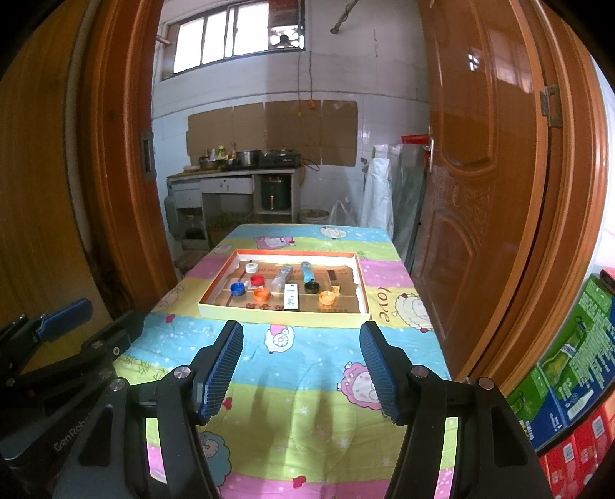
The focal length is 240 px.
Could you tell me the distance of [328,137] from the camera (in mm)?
2016

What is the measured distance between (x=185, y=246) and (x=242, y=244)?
1803 mm

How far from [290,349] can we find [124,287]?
332 millimetres

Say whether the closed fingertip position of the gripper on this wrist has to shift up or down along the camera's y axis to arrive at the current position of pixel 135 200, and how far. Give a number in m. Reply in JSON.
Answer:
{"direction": "up", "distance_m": 0.154}

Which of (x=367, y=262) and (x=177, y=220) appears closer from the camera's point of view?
(x=367, y=262)

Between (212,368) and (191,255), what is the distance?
154.8 cm

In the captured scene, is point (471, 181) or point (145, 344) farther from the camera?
point (471, 181)

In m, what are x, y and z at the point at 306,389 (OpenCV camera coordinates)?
(0.005, 0.165, 0.280)

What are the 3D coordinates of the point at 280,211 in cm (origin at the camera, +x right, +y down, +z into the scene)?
(-19.4, -43.5, 196.1)

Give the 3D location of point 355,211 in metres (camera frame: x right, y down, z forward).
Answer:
(0.509, -0.497, 2.226)

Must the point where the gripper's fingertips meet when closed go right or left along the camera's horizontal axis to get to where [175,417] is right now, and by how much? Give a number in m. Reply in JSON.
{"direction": "left", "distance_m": 0.040}

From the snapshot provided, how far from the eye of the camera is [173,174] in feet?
7.671

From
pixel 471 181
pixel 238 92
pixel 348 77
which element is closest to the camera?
pixel 471 181

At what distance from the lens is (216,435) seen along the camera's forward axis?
0.695ft

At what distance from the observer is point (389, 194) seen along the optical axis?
1492mm

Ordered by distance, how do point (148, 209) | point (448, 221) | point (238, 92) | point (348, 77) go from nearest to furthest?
point (148, 209)
point (448, 221)
point (348, 77)
point (238, 92)

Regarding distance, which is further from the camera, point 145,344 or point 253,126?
point 253,126

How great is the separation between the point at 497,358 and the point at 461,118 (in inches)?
31.83

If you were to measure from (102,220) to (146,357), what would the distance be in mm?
248

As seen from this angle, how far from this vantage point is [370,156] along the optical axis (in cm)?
204.4

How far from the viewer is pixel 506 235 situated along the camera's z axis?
428 mm

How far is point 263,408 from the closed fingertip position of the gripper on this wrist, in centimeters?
19.6

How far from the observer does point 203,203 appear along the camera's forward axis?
6.383ft

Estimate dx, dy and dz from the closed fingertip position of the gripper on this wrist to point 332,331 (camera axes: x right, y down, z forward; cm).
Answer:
(4.7, 7.6, 24.9)

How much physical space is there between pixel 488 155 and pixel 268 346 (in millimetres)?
749

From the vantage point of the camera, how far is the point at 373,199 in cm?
153.6

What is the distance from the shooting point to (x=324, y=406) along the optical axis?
0.840 ft
